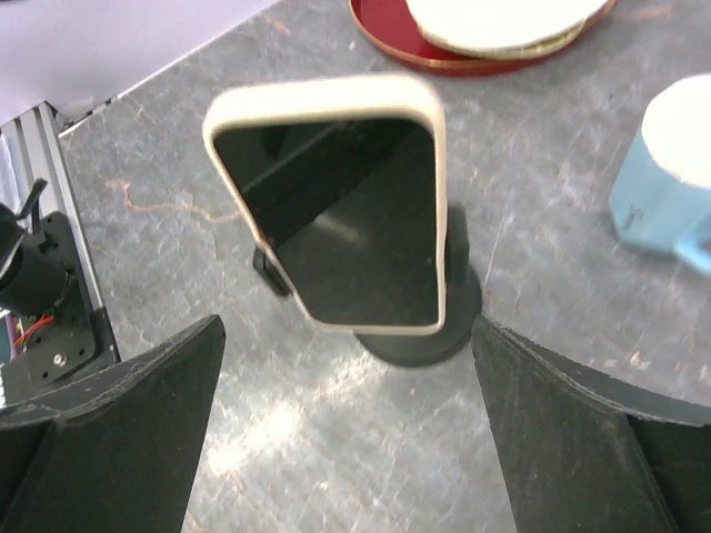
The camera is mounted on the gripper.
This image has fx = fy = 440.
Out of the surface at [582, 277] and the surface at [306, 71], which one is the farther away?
surface at [306, 71]
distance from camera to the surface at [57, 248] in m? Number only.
0.470
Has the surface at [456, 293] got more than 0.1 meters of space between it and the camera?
yes
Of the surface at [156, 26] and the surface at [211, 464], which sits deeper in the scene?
surface at [156, 26]
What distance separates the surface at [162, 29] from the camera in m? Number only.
0.599
